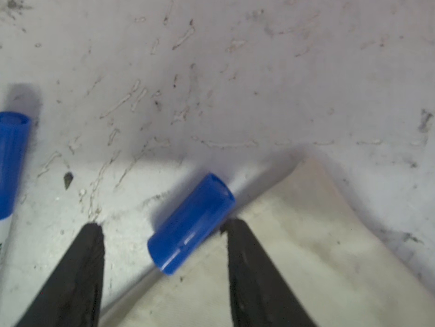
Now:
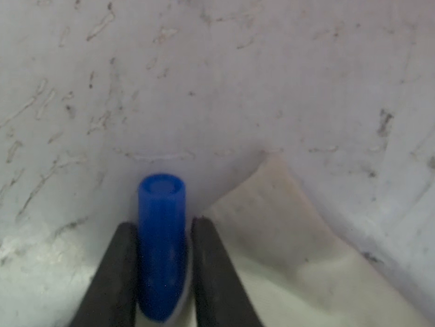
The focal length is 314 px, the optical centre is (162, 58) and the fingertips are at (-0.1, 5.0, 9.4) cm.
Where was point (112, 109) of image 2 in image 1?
[191, 104]
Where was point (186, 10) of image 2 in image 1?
[253, 25]
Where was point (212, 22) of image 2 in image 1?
[274, 35]
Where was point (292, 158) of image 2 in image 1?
[341, 149]
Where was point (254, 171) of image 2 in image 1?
[294, 168]
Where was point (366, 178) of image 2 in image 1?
[408, 168]
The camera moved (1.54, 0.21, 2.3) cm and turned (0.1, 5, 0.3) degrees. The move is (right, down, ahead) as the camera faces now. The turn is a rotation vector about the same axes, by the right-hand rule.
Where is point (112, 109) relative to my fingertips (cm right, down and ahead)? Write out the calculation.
In image 1: (191, 104)
Lens distortion: small
Corrected for the turn = (191, 104) rotated by (-0.1, -5, -0.3) degrees = (164, 104)
Shift in x = 164 − 112 = 52 px
Pixels from centre = 164 − 162 = 2 px
Depth = (focal length × move right − pixels from centre × move ahead) ÷ shift = (314 × 1.54 − 2 × 2.3) ÷ 52 = (483.56 − 4.6) ÷ 52 = 478.96 ÷ 52 = 9.2 cm
Right of the camera = (x − centre x) × depth ÷ focal length = (112 − 162) × 9.2 ÷ 314 = -1.5 cm
Down from the camera = (y − centre y) × depth ÷ focal length = (109 − 58) × 9.2 ÷ 314 = 1.5 cm
From the fingertips = (right, down, depth) − fingertips = (-1.5, 1.5, 9.2) − (-0.1, 5.0, 9.4) = (-1.4, -3.5, -0.2) cm
Would closing now pinch that exact spot? no
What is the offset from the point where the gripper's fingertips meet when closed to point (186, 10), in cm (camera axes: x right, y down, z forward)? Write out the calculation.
In image 1: (253, 25)
Lens distortion: small
Corrected for the turn = (253, 25) rotated by (-0.1, -5, -0.3) degrees = (224, 26)
Shift in x = 224 − 186 = 38 px
Pixels from centre = 224 − 162 = 62 px
Depth = (focal length × move right − pixels from centre × move ahead) ÷ shift = (314 × 1.54 − 62 × 2.3) ÷ 38 = (483.56 − 142.6) ÷ 38 = 340.96 ÷ 38 = 9.0 cm
Right of the camera = (x − centre x) × depth ÷ focal length = (186 − 162) × 9.0 ÷ 314 = 0.7 cm
Down from the camera = (y − centre y) × depth ÷ focal length = (10 − 58) × 9.0 ÷ 314 = -1.4 cm
From the fingertips = (right, down, depth) − fingertips = (0.7, -1.4, 9.0) − (-0.1, 5.0, 9.4) = (0.8, -6.4, -0.4) cm
Would closing now pinch that exact spot? no
